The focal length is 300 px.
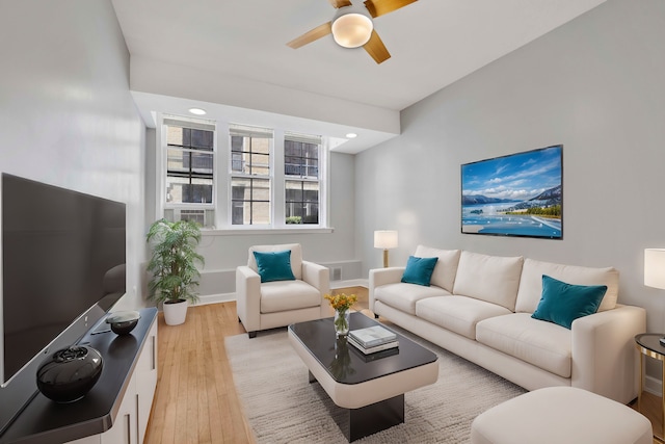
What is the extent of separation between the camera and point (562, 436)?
117 cm

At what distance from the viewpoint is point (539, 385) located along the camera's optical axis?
2000mm

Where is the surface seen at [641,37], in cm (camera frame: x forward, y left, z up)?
(222, -226, 135)

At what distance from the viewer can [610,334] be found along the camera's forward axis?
1.87 metres

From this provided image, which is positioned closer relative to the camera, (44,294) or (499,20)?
(44,294)

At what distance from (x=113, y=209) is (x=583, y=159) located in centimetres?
358

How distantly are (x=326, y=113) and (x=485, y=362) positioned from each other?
3.34m

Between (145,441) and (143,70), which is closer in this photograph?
(145,441)

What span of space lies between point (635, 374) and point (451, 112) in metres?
3.03

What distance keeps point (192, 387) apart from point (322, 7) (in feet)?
10.3

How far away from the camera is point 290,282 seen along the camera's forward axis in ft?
12.0

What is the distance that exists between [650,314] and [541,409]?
5.21 feet

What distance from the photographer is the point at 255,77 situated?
362 cm

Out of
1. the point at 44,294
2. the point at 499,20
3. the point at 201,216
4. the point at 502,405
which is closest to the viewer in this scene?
the point at 44,294

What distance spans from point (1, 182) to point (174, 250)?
311cm

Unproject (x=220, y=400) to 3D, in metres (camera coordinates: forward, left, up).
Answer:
(2.11, 0.78, -1.24)

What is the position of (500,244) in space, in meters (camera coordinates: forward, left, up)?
(3.27, -1.81, -0.25)

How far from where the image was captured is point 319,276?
3.51 m

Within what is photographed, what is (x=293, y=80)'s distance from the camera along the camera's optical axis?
3.70 metres

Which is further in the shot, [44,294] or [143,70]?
[143,70]

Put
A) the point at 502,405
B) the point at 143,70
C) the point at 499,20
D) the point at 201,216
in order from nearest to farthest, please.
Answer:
the point at 502,405 → the point at 499,20 → the point at 143,70 → the point at 201,216

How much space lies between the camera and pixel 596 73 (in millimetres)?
2469

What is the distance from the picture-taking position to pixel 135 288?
3238mm
